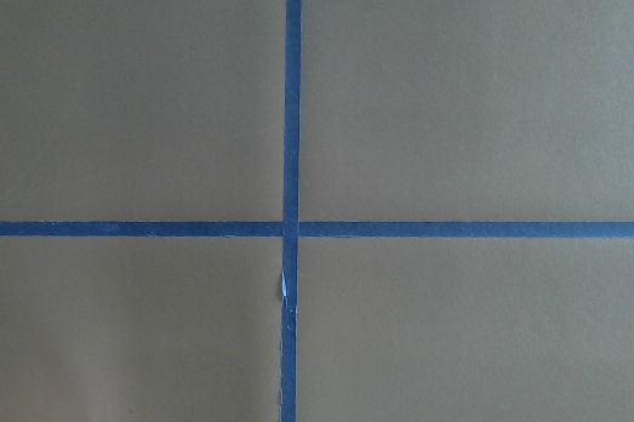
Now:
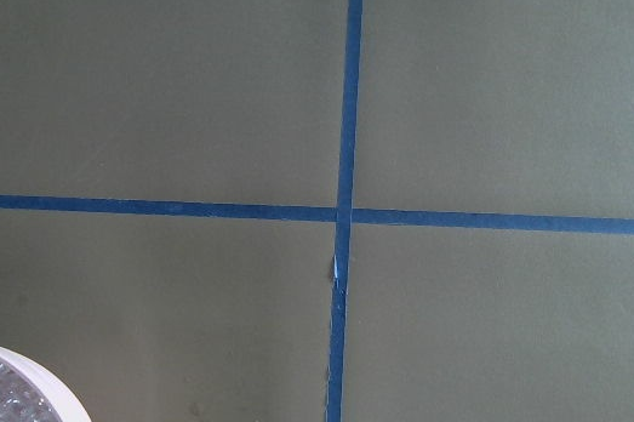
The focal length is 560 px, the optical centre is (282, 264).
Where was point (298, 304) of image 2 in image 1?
[246, 326]
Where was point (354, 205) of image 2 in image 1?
[301, 218]
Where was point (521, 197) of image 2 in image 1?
[477, 202]
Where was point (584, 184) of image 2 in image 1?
[544, 186]
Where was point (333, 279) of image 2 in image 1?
[282, 297]
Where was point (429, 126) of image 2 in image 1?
[377, 130]
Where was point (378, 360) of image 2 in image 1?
[333, 381]
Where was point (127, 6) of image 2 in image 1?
[50, 11]
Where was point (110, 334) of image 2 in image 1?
[50, 364]
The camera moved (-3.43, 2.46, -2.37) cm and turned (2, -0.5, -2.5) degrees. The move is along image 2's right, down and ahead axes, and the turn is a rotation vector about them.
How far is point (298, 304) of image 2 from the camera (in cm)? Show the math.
Same point in image 1: (246, 326)
Lens distortion: small
With the camera's turn undone = (246, 326) rotated by (-2, 0.5, 2.5) degrees = (248, 344)
Disparity in x = 248 - 298 = -50 px
Pixels from centre = 248 - 282 = -34 px
Depth = (focal length · move right - pixels from centre · move ahead) / disparity = (560 · (-3.43) - (-34) · (-2.37)) / (-50) = (-1920.8 - 80.58) / (-50) = -2001.38 / (-50) = 40.0 cm
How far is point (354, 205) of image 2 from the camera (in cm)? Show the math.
Same point in image 1: (301, 218)
Lens distortion: small
With the camera's turn undone = (301, 218) rotated by (-2, 0.5, 2.5) degrees = (307, 239)
Disparity in x = 307 - 354 = -47 px
Pixels from centre = 307 - 282 = 25 px
Depth = (focal length · move right - pixels from centre · move ahead) / disparity = (560 · (-3.43) - 25 · (-2.37)) / (-47) = (-1920.8 - (-59.25)) / (-47) = -1861.55 / (-47) = 39.6 cm
